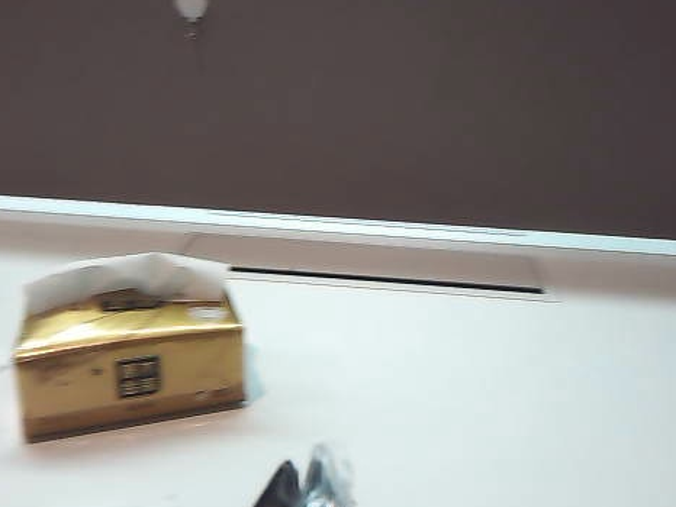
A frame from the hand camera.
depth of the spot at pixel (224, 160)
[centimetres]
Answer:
74.6
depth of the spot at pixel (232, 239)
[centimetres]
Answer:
74.2
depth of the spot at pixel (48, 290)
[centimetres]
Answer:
43.3
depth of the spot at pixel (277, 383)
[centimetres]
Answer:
48.1
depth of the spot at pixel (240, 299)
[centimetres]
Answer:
60.6
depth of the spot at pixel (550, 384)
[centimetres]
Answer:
48.7
